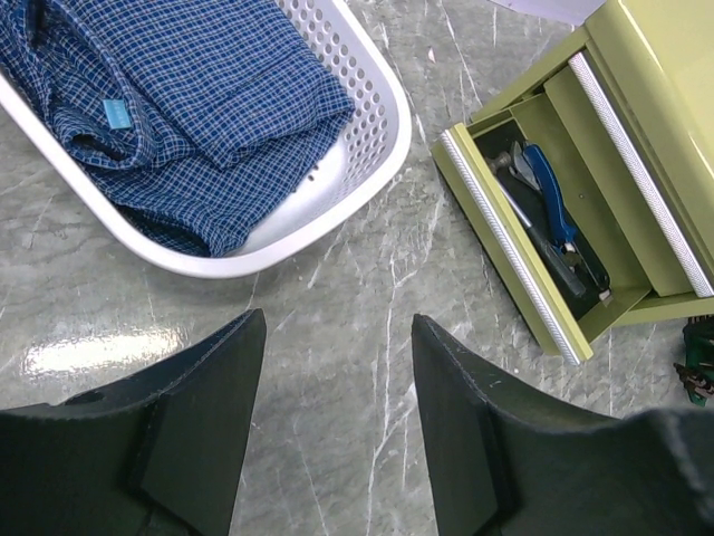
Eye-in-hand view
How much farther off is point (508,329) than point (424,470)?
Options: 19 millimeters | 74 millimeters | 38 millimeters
74 millimeters
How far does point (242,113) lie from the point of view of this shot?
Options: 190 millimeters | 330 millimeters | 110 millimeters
330 millimeters
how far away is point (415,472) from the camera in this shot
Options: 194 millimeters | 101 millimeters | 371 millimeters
371 millimeters
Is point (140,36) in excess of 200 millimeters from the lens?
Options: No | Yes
Yes
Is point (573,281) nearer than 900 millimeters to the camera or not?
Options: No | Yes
Yes
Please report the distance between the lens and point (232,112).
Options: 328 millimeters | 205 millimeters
328 millimeters
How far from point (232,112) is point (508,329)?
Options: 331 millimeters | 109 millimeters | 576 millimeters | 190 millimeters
331 millimeters
